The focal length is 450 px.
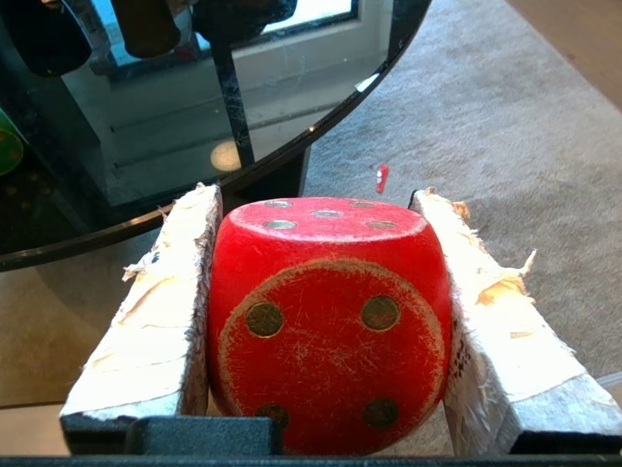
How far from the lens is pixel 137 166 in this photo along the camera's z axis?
0.374 m

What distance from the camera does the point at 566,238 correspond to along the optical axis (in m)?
0.822

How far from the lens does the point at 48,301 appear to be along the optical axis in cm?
78.8

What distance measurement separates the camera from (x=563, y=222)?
839mm

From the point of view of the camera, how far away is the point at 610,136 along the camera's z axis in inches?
36.99

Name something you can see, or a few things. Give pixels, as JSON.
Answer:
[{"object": "red die", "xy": [330, 326]}]

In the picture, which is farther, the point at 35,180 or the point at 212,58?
the point at 212,58

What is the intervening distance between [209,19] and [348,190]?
1.563 ft

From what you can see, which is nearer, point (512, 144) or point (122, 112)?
point (122, 112)

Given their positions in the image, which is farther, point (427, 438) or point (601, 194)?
point (601, 194)

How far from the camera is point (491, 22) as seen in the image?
1.146m

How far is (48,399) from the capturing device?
2.288 feet

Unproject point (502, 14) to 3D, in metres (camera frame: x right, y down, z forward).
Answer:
(0.482, -0.555, 1.160)

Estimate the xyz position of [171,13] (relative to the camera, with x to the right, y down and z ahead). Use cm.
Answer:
(-15.8, -24.8, 49.2)

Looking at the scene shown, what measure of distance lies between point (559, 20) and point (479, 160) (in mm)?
518

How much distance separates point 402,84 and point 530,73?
28.6 centimetres

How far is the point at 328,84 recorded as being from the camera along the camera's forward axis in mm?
418

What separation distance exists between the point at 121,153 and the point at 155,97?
0.243 feet
